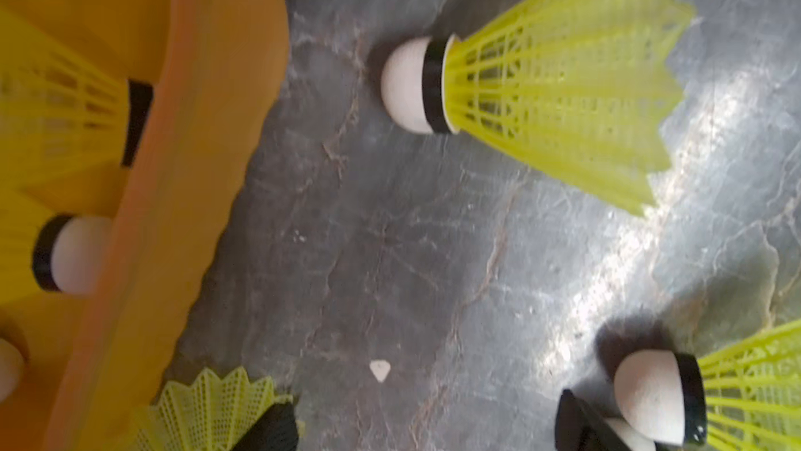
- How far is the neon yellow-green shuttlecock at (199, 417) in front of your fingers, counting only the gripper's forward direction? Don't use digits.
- Four centimetres.
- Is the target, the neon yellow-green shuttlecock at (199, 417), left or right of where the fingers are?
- Left.
